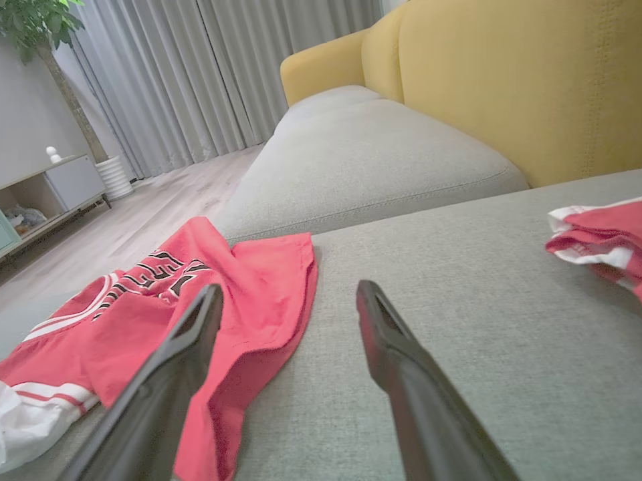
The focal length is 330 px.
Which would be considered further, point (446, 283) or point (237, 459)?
point (446, 283)

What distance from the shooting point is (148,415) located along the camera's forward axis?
0.06 metres

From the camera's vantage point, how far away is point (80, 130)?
2937 mm

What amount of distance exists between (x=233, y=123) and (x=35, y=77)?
1730mm

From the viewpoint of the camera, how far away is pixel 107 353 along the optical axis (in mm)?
234

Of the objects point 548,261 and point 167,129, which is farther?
point 167,129

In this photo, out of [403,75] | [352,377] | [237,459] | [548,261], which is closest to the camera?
[237,459]

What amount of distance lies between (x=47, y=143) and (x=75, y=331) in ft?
10.45

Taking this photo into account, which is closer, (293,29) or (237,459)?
(237,459)

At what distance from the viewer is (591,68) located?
1.451 feet

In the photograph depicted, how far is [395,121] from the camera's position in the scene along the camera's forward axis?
35.38 inches

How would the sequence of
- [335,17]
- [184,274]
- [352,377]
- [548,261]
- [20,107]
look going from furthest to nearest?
[335,17] > [20,107] > [184,274] > [548,261] > [352,377]

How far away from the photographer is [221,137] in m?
3.51

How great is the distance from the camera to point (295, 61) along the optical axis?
8.297 feet

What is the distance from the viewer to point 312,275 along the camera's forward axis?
29.9 cm

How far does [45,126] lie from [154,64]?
1.18 meters

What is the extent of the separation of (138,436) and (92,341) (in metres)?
0.23

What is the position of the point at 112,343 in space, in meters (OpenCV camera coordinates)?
(-0.166, 0.082, 0.241)

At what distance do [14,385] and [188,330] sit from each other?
287mm

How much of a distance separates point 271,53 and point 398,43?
2.23 meters

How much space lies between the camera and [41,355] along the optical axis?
27.7 centimetres

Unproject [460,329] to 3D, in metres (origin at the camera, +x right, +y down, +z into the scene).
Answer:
(0.085, 0.055, 0.209)

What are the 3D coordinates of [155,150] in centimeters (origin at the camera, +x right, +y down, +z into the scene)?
(-181.0, -98.9, 352.9)
